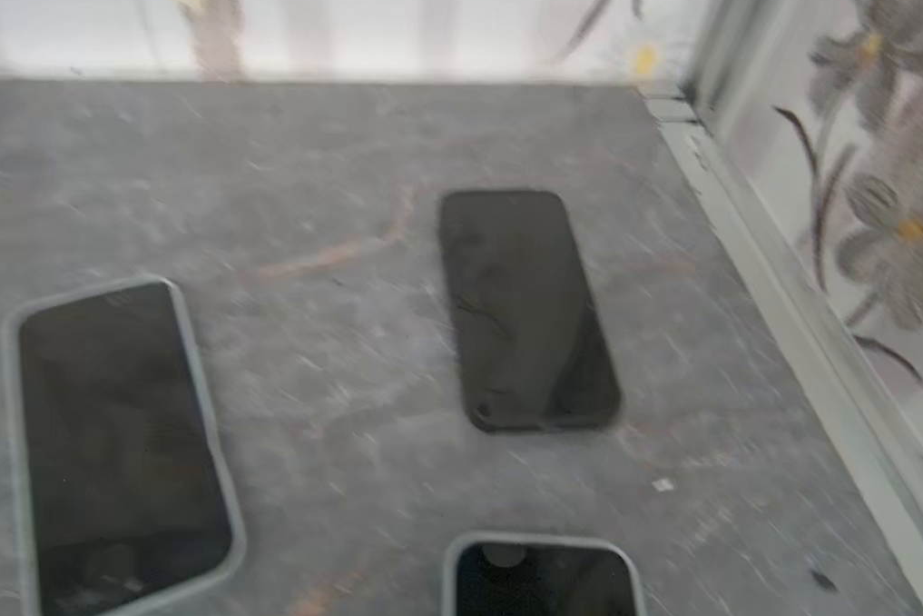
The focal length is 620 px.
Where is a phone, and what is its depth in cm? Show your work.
Position in the image: (535, 357)
Edges: (453, 320), (593, 299)
Span in the image = √((593 − 453)² + (320 − 299)²) = 142 px
Actual span ≈ 7.4 cm
Distance from the camera = focal length × actual span ÷ span in the image = 620 × 7.4 ÷ 142 = 32.3 cm
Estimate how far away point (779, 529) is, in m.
0.266
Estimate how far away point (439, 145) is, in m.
0.401
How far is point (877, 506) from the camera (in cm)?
27.6
